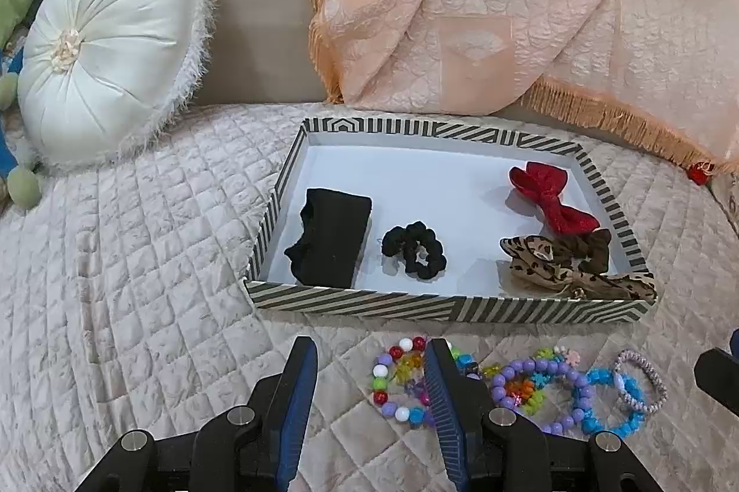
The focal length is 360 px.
- How broad is the black scrunchie? (in inches)
- 1.4 in.
- What is the true length of the black scrunchie, not its size in pixels? (in inches)
- 2.0 in.
- The round white cushion and the striped tray: which of them is farther from the lens?
- The round white cushion.
- distance camera the leopard bow located at x=562, y=273
(in inches)
- 10.3 in.
- What's the depth of the black scrunchie in this frame? (in inches)
- 11.2 in.
- Which one is closer to the lens, the red bow located at x=547, y=197 or the black headband, in this image?
- The black headband.
